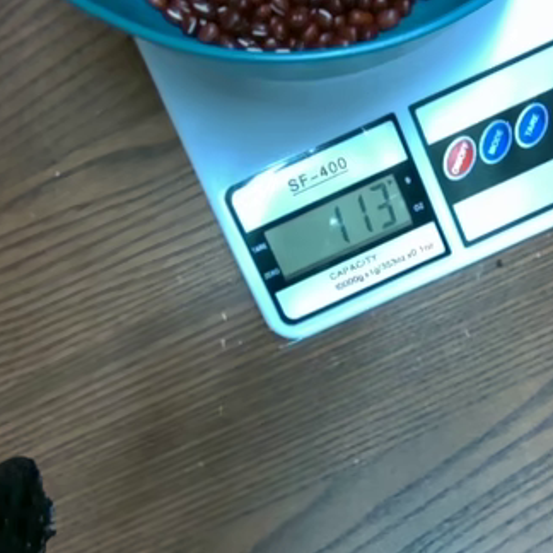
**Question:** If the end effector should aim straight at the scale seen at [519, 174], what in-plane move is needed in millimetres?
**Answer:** 75 to the right and 22 up

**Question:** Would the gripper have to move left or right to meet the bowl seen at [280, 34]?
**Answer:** left

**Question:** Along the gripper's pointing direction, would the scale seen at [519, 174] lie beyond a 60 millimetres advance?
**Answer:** Yes

